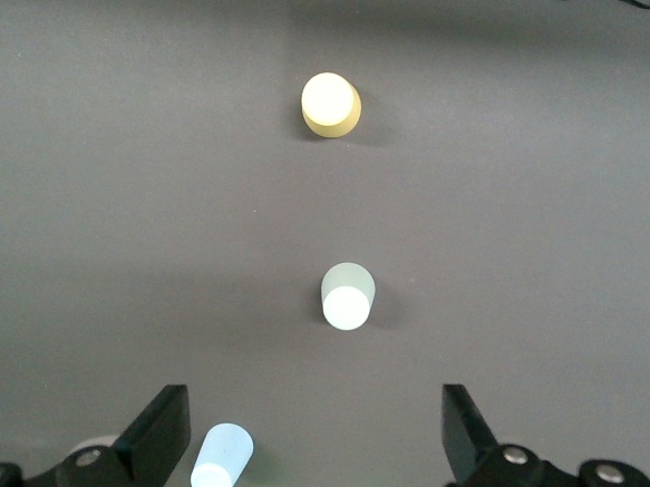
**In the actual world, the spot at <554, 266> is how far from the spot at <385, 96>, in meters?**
0.323 m.

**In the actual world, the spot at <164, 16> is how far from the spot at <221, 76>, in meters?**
0.103 m.

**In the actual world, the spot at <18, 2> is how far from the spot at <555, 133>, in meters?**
0.712 m.

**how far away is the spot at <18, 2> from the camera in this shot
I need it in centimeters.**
56.5 cm.

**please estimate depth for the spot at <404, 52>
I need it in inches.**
21.3 in.

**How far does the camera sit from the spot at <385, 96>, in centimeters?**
55.3 cm.

